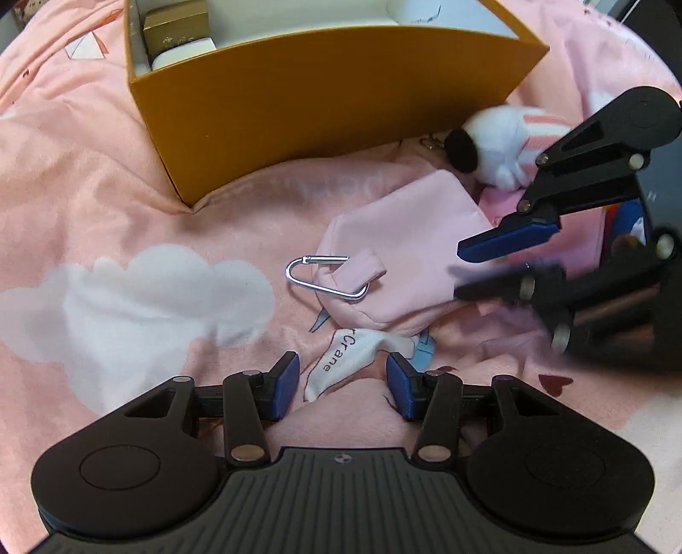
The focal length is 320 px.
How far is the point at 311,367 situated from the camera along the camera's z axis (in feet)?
0.54

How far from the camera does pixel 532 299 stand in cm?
11.8

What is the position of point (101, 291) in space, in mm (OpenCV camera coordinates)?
(-131, 3, 137)

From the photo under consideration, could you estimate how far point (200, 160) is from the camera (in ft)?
0.52

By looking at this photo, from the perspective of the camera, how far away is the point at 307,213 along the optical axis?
198 millimetres

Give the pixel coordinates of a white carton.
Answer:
[183, 56]

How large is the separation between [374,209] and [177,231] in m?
0.12

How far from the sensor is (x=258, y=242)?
17.9 centimetres

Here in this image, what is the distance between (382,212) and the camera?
0.652ft

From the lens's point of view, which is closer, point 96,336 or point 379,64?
point 96,336

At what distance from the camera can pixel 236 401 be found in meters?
0.08

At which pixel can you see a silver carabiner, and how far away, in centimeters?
(323,277), 18.1 centimeters

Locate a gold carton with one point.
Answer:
(177, 21)

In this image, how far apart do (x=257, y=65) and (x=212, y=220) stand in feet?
0.32

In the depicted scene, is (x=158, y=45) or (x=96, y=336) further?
(x=158, y=45)

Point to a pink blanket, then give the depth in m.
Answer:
(127, 179), 0.159 m

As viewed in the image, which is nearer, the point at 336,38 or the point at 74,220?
the point at 336,38

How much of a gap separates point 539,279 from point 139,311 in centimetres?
19.2

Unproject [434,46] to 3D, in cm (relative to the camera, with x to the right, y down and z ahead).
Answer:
(5.5, -14.1, 14.3)

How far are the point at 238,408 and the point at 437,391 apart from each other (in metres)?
0.06

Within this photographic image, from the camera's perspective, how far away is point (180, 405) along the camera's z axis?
7.6cm
